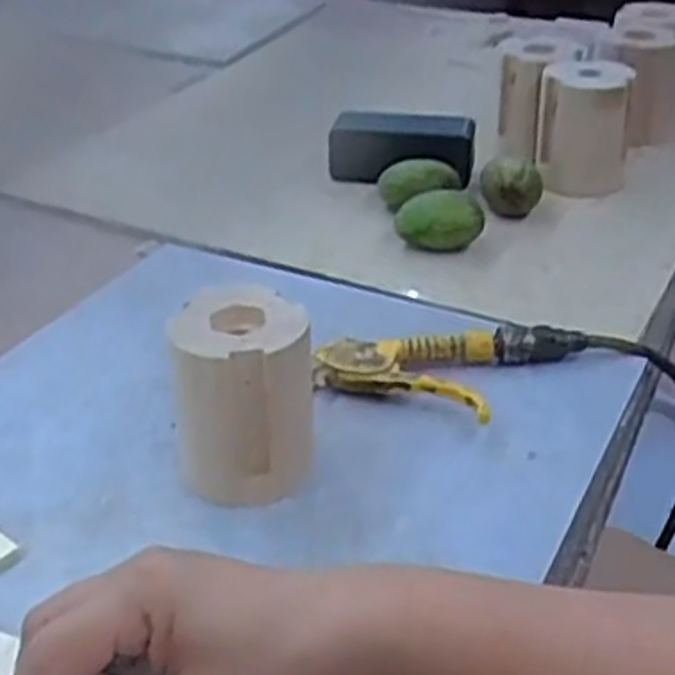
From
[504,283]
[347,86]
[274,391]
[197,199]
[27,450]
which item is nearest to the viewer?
[274,391]

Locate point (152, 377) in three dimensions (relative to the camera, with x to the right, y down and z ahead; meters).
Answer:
(-0.122, 0.027, 0.667)

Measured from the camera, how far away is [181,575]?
32.6cm

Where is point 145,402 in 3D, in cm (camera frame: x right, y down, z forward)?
(-12.3, 4.2, 65.0)

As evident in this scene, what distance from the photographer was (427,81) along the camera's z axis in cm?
127.8

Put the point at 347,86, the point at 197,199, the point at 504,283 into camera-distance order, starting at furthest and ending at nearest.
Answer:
the point at 347,86 > the point at 197,199 > the point at 504,283

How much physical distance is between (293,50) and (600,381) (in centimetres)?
78.3

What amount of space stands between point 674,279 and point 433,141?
0.758 feet

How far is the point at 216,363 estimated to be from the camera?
1.718 feet

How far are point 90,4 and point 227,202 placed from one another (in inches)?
23.91

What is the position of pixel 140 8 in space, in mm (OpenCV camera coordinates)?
(-264, -441, 1332)

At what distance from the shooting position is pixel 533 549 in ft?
1.850

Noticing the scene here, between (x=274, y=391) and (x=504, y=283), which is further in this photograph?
(x=504, y=283)

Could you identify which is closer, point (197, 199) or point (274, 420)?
point (274, 420)

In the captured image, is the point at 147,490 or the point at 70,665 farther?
the point at 147,490

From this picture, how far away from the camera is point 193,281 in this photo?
790mm

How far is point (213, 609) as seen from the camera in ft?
1.045

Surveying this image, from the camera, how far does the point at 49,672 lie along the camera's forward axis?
311 mm

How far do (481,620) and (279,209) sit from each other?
1.986 ft

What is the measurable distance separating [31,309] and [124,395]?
21.1cm

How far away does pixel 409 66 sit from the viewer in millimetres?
1277

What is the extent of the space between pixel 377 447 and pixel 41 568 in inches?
7.95

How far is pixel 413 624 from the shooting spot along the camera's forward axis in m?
0.325
